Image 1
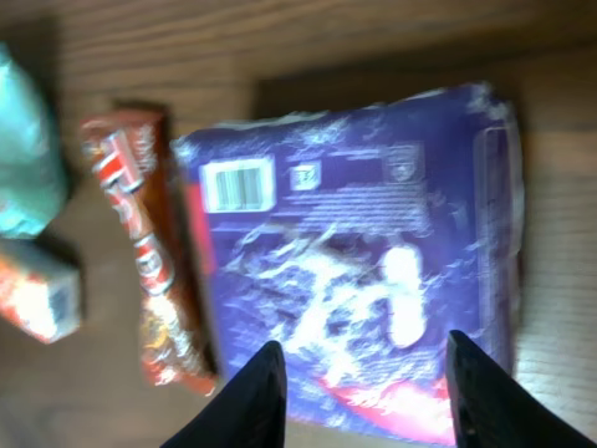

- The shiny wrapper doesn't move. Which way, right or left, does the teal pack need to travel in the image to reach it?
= right
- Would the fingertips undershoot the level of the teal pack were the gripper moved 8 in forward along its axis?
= No.
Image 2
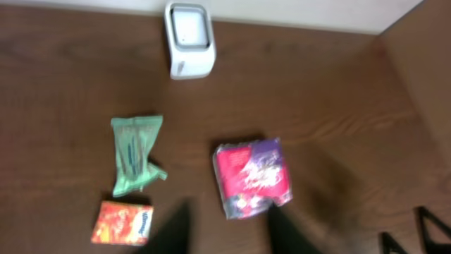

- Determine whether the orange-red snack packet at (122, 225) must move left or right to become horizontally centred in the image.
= right
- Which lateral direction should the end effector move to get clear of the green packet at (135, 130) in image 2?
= right
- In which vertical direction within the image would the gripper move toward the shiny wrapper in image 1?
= up
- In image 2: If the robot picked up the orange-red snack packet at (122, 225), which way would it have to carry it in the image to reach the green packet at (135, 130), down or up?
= up
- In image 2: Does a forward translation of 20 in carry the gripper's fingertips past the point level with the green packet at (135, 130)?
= Yes.
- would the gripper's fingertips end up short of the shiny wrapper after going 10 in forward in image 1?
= No.
